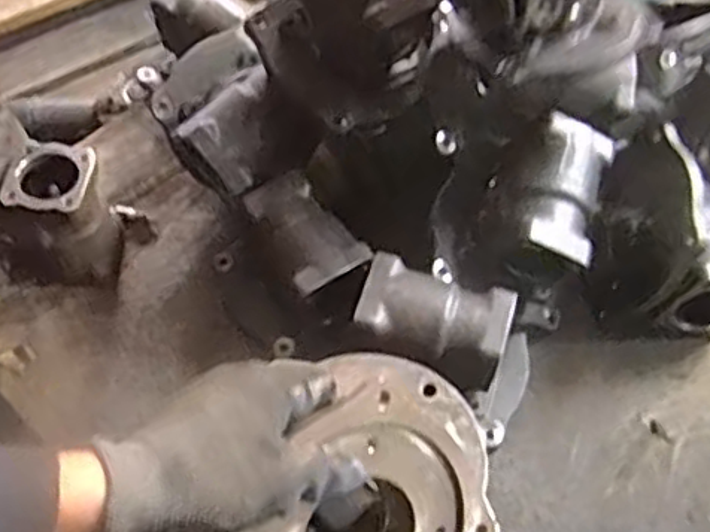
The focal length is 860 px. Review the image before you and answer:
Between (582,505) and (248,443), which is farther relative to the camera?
(582,505)

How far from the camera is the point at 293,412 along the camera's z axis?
1.449ft

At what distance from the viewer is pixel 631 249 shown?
2.597 ft

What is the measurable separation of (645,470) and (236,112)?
0.483 meters

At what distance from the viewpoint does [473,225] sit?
0.772 metres

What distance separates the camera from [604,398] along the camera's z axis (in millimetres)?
760

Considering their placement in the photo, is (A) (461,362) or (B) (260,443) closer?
(B) (260,443)

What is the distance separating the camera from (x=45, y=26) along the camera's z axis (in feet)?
4.033

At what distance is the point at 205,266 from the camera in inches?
33.50

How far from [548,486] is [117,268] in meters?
0.471

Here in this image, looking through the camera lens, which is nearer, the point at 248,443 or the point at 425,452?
the point at 248,443

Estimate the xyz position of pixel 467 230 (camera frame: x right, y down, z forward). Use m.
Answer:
(0.102, -0.032, 0.774)

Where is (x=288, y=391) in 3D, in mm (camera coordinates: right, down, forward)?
(-34, 64, 433)

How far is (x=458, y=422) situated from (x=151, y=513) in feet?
0.860

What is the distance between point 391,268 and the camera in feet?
2.300

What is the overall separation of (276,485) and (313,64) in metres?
0.465

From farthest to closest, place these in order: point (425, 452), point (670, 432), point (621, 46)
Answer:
point (670, 432) > point (621, 46) > point (425, 452)

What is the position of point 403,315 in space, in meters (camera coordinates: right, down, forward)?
(0.039, 0.040, 0.683)

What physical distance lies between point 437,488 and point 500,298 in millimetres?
233

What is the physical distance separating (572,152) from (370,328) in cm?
23.1

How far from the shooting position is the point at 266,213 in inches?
29.81

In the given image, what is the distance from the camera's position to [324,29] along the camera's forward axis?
29.63 inches

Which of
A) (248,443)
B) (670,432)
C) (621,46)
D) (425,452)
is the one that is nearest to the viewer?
(248,443)
